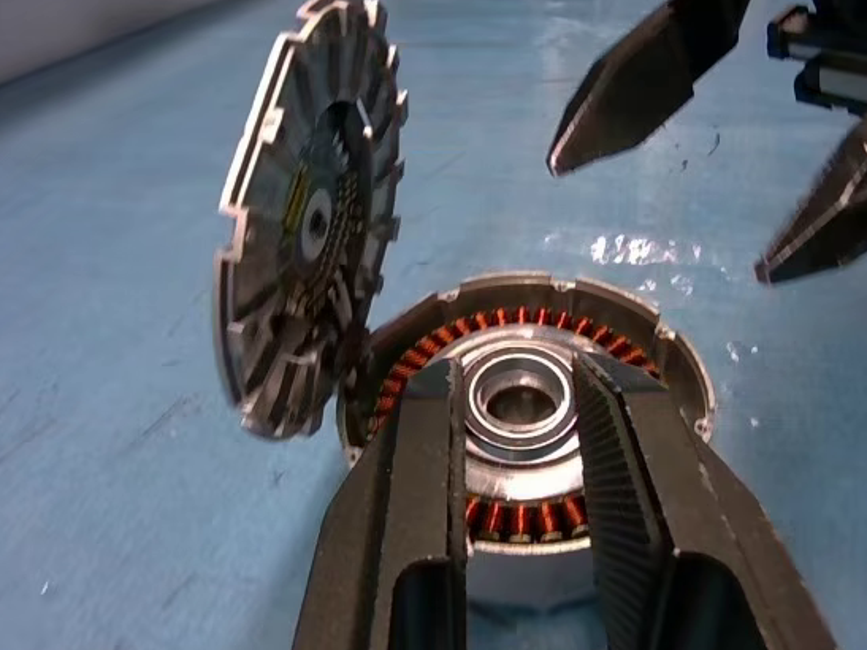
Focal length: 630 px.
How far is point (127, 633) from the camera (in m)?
0.151
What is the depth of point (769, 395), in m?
0.193
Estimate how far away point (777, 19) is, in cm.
17.4
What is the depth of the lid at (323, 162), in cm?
12.1
